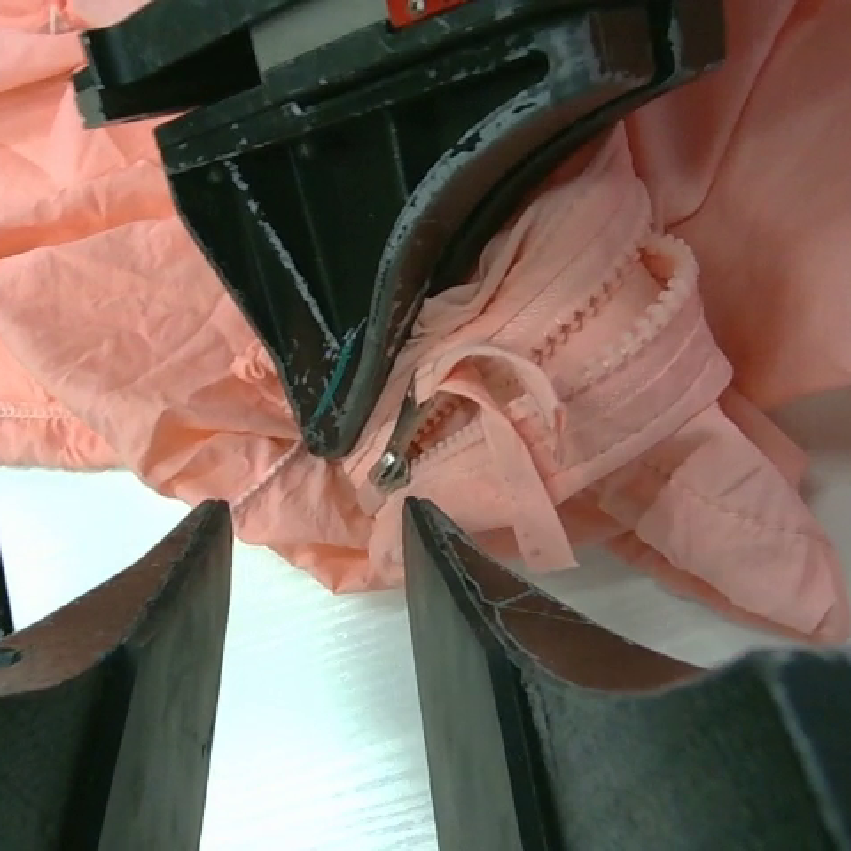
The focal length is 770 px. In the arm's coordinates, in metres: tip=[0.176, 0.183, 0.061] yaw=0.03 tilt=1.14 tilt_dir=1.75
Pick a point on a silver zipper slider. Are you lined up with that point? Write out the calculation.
Silver zipper slider: pixel (392, 468)
Where the gripper would land if it went straight down: (367, 532)
Gap right in the picture ~ 0.008 m
Gap up in the picture ~ 0.014 m
Picture right, in the arm's axes = (cos(yaw), sin(yaw)) = (cos(0.03), sin(0.03)) = (1.000, 0.030)
Picture up, in the arm's axes = (-sin(yaw), cos(yaw)) = (-0.030, 1.000)
Move = gap right * picture right + gap up * picture up = 0.008 * (1.000, 0.030) + 0.014 * (-0.030, 1.000) = (0.008, 0.014) m
Goal = tip + move = (0.176, 0.183) + (0.008, 0.014) = (0.184, 0.197) m
Distance to move = sqrt(0.008**2 + 0.014**2) = 0.016 m
Lined up (within 0.02 m)? 0.016 < 0.02, so yes
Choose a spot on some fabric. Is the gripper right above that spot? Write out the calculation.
Fabric: pixel (16, 323)
Where the gripper would land if it went straight down: (367, 532)
Gap right in the picture ~ -0.096 m
Gap up in the picture ~ 0.059 m
Picture right, in the arm's axes = (cos(yaw), sin(yaw)) = (cos(0.03), sin(0.03)) = (1.000, 0.030)
Picture up, in the arm's axes = (-sin(yaw), cos(yaw)) = (-0.030, 1.000)
Move = gap right * picture right + gap up * picture up = -0.096 * (1.000, 0.030) + 0.059 * (-0.030, 1.000) = (-0.098, 0.056) m
Goal = tip + move = (0.176, 0.183) + (-0.098, 0.056) = (0.078, 0.239) m
Distance to move = sqrt((-0.098)**2 + 0.056**2) = 0.113 m
Lined up (within 0.02 m)? 0.113 >= 0.02, so no
